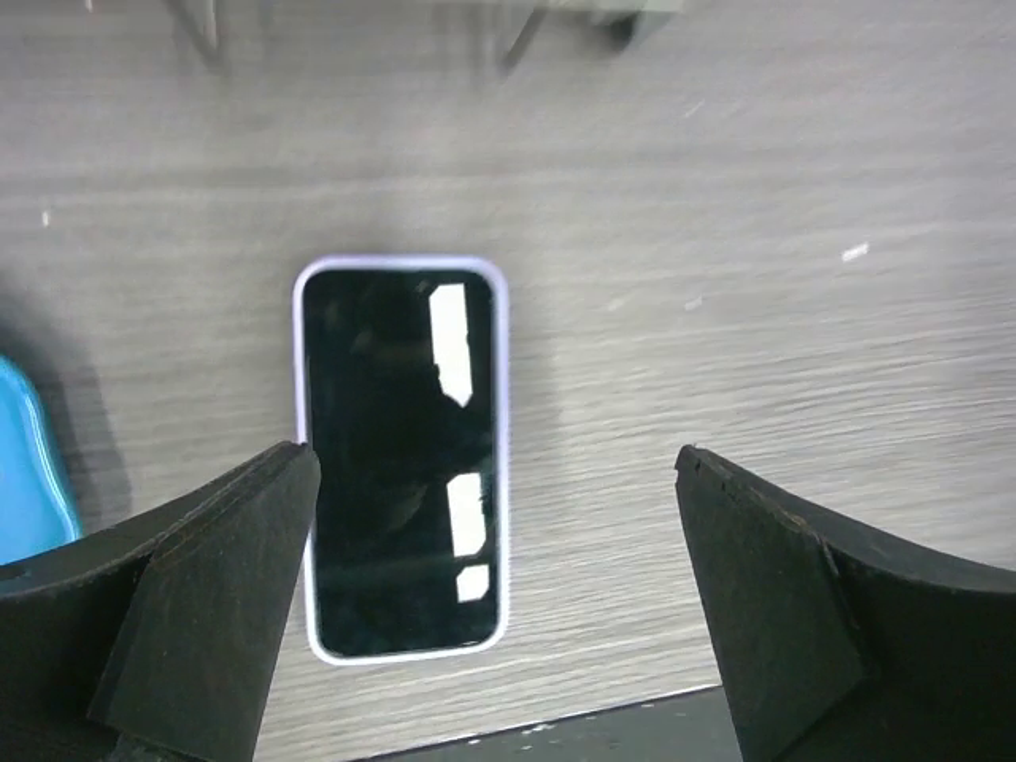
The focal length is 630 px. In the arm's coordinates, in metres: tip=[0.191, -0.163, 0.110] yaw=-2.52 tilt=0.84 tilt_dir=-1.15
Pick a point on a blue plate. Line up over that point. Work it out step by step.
Blue plate: at (32, 461)
Going straight down, the gripper lands at: (447, 421)
Gap right in the image: about -0.133 m
Gap up in the image: about -0.008 m
Image right, in the arm's axes = (cos(yaw), sin(yaw)) = (cos(-2.52), sin(-2.52)) = (-0.813, -0.582)
Image up, in the arm's axes = (-sin(yaw), cos(yaw)) = (0.582, -0.813)
Move = gap right * image right + gap up * image up = -0.133 * (-0.813, -0.582) + (-0.008) * (0.582, -0.813) = (0.103, 0.084) m
Target = tip + move = (0.191, -0.163) + (0.103, 0.084) = (0.294, -0.079) m
Length of the move = sqrt(0.103^2 + 0.084^2) = 0.133 m
Lined up to begin with (within 0.02 m)? 0.133 >= 0.02, so no
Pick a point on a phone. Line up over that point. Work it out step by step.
Phone: at (405, 461)
Going straight down, the gripper lands at: (447, 421)
Gap right in the image: about -0.015 m
Gap up in the image: about -0.014 m
Image right, in the arm's axes = (cos(yaw), sin(yaw)) = (cos(-2.52), sin(-2.52)) = (-0.813, -0.582)
Image up, in the arm's axes = (-sin(yaw), cos(yaw)) = (0.582, -0.813)
Move = gap right * image right + gap up * image up = -0.015 * (-0.813, -0.582) + (-0.014) * (0.582, -0.813) = (0.004, 0.020) m
Target = tip + move = (0.191, -0.163) + (0.004, 0.020) = (0.195, -0.143) m
Length of the move = sqrt(0.004^2 + 0.020^2) = 0.02040 m
Lined up to begin with (within 0.02 m)? 0.02040 >= 0.02, so no
